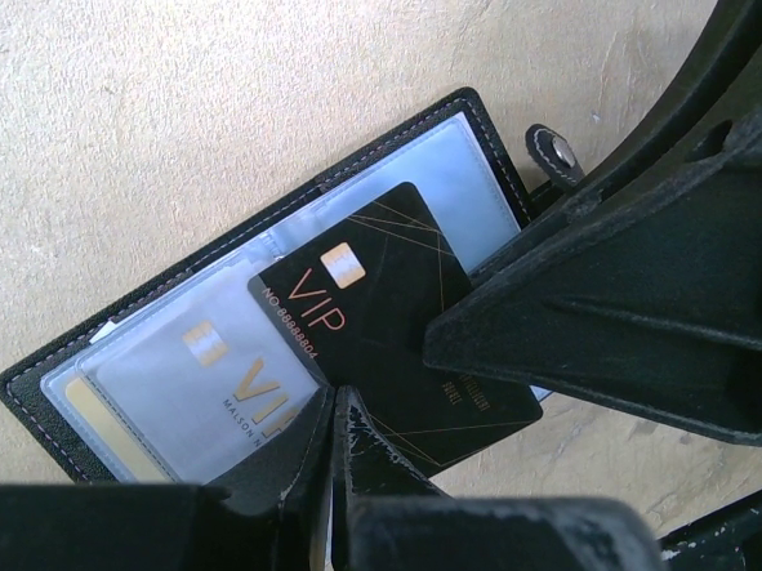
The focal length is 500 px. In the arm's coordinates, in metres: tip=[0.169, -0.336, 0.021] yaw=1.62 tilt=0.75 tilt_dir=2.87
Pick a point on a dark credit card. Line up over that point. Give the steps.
Dark credit card: pixel (368, 316)
Going straight down, the gripper lands at: (326, 388)
Offset right in the image ≈ 0.009 m
Offset up in the image ≈ 0.025 m
Image right, in the arm's axes = (cos(yaw), sin(yaw)) = (cos(1.62), sin(1.62)) = (-0.049, 0.999)
Image up, in the arm's axes = (-sin(yaw), cos(yaw)) = (-0.999, -0.049)
Move = offset right × image right + offset up × image up = 0.009 × (-0.049, 0.999) + 0.025 × (-0.999, -0.049) = (-0.025, 0.008) m
Target = tip + move = (0.169, -0.336) + (-0.025, 0.008) = (0.144, -0.328) m
Distance to move = √((-0.025)² + 0.008²) = 0.026 m
Lined up before the move (within 0.02 m)? 0.026 ≥ 0.02, so no
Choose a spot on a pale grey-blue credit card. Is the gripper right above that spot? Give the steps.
Pale grey-blue credit card: pixel (201, 388)
Going straight down, the gripper lands at: (326, 388)
Offset right in the image ≈ -0.038 m
Offset up in the image ≈ 0.005 m
Image right, in the arm's axes = (cos(yaw), sin(yaw)) = (cos(1.62), sin(1.62)) = (-0.049, 0.999)
Image up, in the arm's axes = (-sin(yaw), cos(yaw)) = (-0.999, -0.049)
Move = offset right × image right + offset up × image up = -0.038 × (-0.049, 0.999) + 0.005 × (-0.999, -0.049) = (-0.003, -0.038) m
Target = tip + move = (0.169, -0.336) + (-0.003, -0.038) = (0.166, -0.374) m
Distance to move = √((-0.003)² + (-0.038)²) = 0.038 m
Lined up (within 0.02 m)? 0.038 ≥ 0.02, so no
